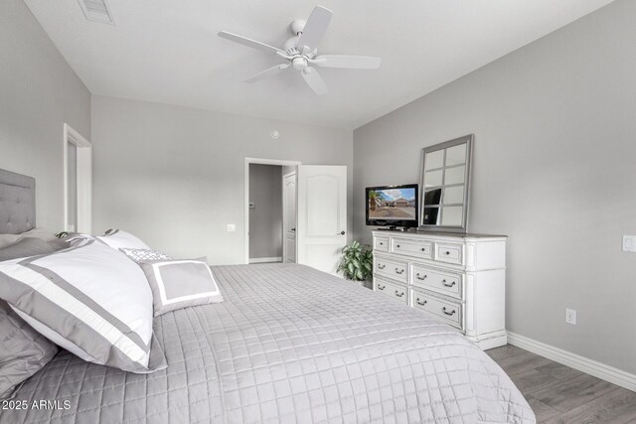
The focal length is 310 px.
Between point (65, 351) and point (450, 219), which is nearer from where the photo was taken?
point (65, 351)

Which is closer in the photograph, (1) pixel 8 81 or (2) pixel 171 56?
(1) pixel 8 81

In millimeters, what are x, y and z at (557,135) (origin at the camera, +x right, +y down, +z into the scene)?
(1934, -617, 2461)

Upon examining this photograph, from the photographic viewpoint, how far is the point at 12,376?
771mm

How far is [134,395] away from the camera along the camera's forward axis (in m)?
0.83

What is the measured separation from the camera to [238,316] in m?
1.31

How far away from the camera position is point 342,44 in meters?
2.59

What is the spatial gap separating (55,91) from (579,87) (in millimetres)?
4247

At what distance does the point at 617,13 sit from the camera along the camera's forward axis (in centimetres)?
212

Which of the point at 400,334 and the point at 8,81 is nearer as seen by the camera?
the point at 400,334

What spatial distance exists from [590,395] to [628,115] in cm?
188

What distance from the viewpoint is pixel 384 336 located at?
46.7 inches

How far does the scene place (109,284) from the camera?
941mm

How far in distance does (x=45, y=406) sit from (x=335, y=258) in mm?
4143

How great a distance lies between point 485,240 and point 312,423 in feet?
7.57

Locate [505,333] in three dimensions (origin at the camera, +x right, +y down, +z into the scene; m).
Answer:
(1.71, 1.11, 2.79)

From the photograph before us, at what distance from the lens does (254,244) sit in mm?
6961

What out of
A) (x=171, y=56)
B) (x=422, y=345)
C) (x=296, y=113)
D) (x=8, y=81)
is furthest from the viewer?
(x=296, y=113)

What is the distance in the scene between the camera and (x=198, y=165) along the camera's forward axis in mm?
4207

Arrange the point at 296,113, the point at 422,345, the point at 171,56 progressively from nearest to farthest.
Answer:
the point at 422,345, the point at 171,56, the point at 296,113

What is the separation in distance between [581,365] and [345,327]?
7.42 feet

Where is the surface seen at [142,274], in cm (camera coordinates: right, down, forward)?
(-74, 26, 128)

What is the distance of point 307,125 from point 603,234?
12.6ft
